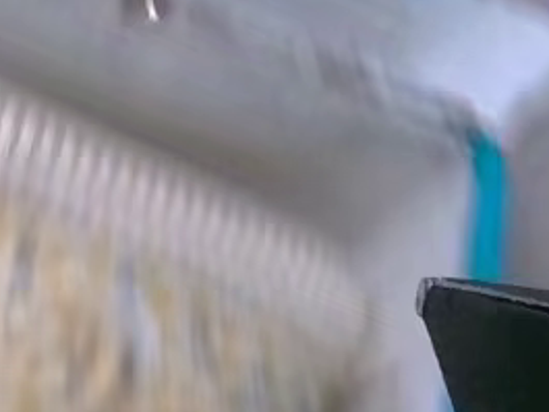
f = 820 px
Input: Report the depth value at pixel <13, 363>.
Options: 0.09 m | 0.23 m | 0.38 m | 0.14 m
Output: 0.14 m
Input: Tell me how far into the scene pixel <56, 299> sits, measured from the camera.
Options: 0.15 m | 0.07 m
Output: 0.15 m
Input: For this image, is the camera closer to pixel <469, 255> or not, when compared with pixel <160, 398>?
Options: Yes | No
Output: No
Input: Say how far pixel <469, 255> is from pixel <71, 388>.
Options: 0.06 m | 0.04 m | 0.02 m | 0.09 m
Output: 0.09 m
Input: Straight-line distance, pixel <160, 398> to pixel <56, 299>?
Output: 0.03 m
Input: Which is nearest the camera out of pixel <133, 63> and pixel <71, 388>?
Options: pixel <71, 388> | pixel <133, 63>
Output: pixel <71, 388>
